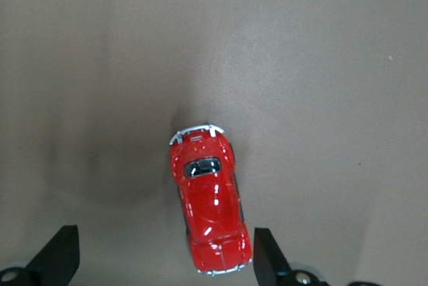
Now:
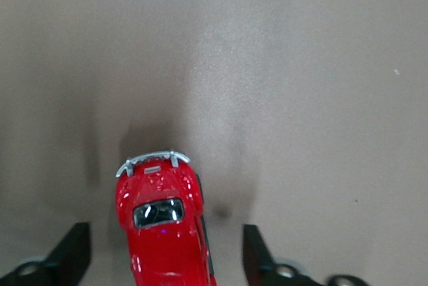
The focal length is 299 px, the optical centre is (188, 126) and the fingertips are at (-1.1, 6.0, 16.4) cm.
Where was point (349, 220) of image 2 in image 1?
[354, 179]
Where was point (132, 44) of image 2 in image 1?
[177, 46]
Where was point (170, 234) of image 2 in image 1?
[210, 183]
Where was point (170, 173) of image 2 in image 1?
[210, 140]
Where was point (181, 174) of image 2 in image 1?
[218, 142]
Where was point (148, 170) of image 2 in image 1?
[193, 139]
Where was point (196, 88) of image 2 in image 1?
[227, 77]
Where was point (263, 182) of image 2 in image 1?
[281, 148]
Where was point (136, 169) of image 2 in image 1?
[184, 138]
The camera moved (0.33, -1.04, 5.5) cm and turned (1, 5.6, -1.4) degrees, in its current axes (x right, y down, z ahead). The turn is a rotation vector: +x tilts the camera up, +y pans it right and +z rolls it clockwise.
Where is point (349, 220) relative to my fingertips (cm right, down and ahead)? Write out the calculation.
Match in image 1: (354, 179)
Lens distortion: small
With the camera's turn undone = (354, 179) rotated by (-1, -5.6, 1.4) degrees = (317, 185)
Disparity in y = 185 - 220 = -35 px
Pixels from centre = 185 - 126 = 59 px
Depth = (focal length · move down - pixels from centre · move ahead) / disparity = (299 · (-1.04) - 59 · 5.5) / (-35) = (-310.96 - 324.5) / (-35) = -635.46 / (-35) = 18.2 cm
Right of the camera ≈ 10.0 cm
Down from the camera ≈ 5.7 cm
From the fingertips = (right, down, depth) - fingertips = (10.0, 5.7, 18.2) - (-1.1, 6.0, 16.4) = (11.1, -0.3, 1.8) cm
Is that point where the fingertips would close? no
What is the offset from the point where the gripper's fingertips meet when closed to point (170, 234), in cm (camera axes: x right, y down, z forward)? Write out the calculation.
Match in image 1: (210, 183)
Lens distortion: small
With the camera's turn undone = (210, 183) rotated by (-1, -5.6, 1.4) degrees = (179, 188)
Disparity in y = 188 - 234 = -46 px
Pixels from centre = 188 - 126 = 62 px
Depth = (focal length · move down - pixels from centre · move ahead) / disparity = (299 · (-1.04) - 62 · 5.5) / (-46) = (-310.96 - 341) / (-46) = -651.96 / (-46) = 14.2 cm
Right of the camera = (x - centre x) · depth / focal length = (170 - 188) · 14.2 / 299 = -0.9 cm
Down from the camera = (y - centre y) · depth / focal length = (234 - 126) · 14.2 / 299 = 5.1 cm
From the fingertips = (right, down, depth) - fingertips = (-0.9, 5.1, 14.2) - (-1.1, 6.0, 16.4) = (0.2, -0.9, -2.2) cm
Is that point where the fingertips would close? maybe
